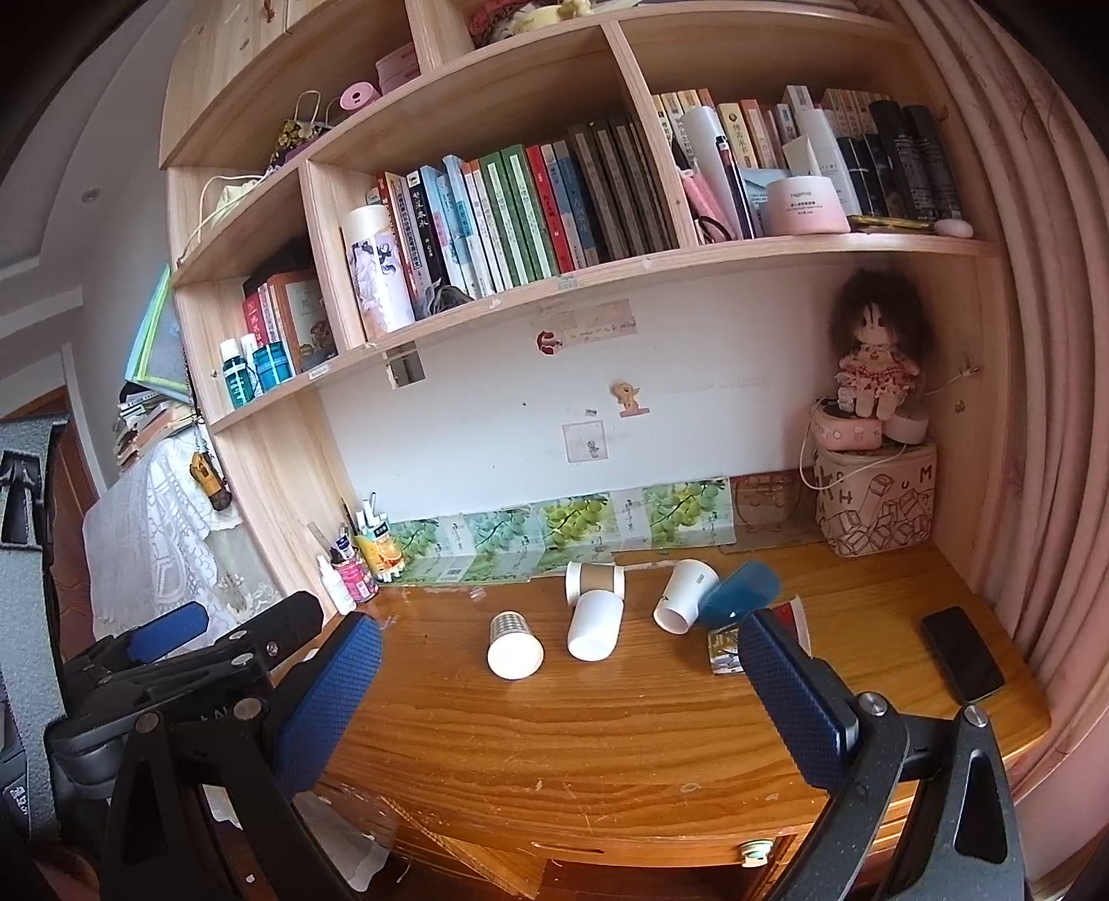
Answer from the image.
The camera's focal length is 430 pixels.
Which side of the photo is the blue cup at (753, 586) not on, left or right? Answer: left
If one sentence says the blue cup at (753, 586) is not left of centre and another says the blue cup at (753, 586) is not right of centre, which sentence is wrong, the first or the second? Answer: the second
